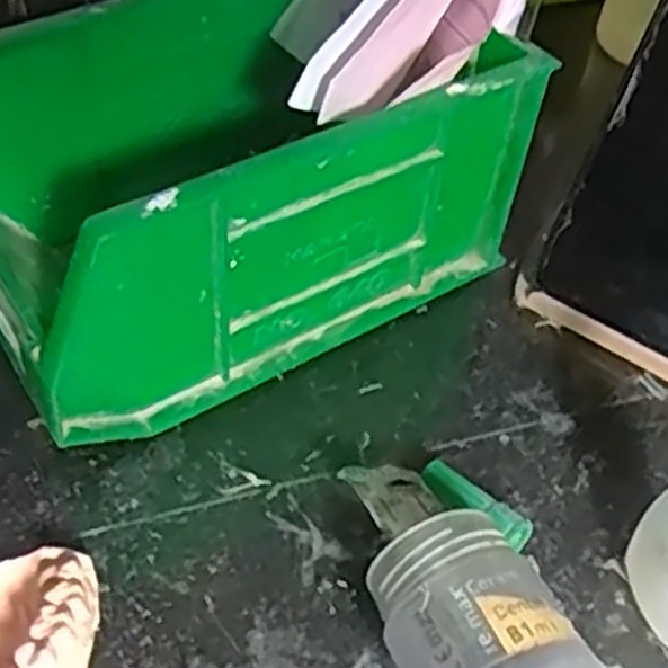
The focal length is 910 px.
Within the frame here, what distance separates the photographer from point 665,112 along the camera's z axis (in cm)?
28.3

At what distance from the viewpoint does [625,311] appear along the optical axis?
300mm

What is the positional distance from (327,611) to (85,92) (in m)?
0.18

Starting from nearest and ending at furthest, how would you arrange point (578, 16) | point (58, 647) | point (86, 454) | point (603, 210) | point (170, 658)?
point (58, 647), point (170, 658), point (86, 454), point (603, 210), point (578, 16)

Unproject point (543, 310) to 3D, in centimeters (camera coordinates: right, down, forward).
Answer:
(7.3, -0.8, 31.9)

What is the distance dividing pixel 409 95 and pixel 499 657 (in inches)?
5.68

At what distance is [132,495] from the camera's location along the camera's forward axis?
0.870 feet

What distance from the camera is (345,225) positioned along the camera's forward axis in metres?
0.27

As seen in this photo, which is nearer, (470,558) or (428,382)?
(470,558)

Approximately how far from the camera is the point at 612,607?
254mm

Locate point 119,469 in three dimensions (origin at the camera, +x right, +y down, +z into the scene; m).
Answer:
(-0.064, 0.040, 0.270)

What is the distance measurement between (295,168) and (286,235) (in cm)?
2.4

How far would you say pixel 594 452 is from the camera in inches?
11.30

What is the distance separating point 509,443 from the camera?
0.29 m

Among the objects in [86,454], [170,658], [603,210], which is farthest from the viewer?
[603,210]

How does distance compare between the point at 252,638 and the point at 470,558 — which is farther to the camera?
the point at 252,638

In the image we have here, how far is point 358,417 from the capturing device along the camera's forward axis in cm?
28.9

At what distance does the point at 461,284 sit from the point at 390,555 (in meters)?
0.13

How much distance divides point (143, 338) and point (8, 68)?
0.10m

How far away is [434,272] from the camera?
1.053 ft

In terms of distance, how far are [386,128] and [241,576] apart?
0.13 m

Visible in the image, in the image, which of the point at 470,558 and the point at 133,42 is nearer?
the point at 470,558

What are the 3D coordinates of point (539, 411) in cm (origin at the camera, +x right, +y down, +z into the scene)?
(6.6, 2.5, 29.7)
